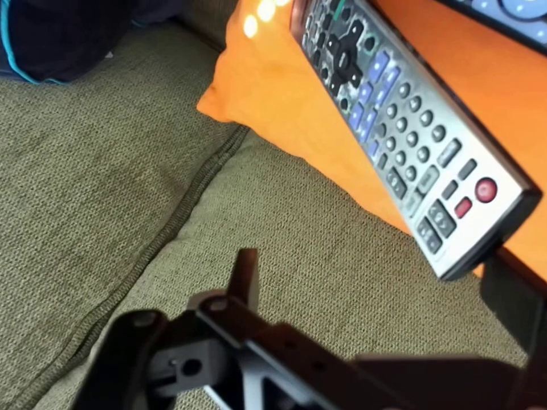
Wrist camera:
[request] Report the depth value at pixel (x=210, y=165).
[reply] I'd say 47.8 cm.
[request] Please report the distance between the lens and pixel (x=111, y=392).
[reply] Its depth is about 8.4 cm.
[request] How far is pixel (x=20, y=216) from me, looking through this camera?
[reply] Maybe 36.3 cm.
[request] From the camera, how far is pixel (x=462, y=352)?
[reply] The camera is 36.2 cm from pixel (x=462, y=352).
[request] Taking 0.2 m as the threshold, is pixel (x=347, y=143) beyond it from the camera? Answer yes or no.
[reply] Yes
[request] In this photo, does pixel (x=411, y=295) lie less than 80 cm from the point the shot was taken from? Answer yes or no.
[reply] Yes
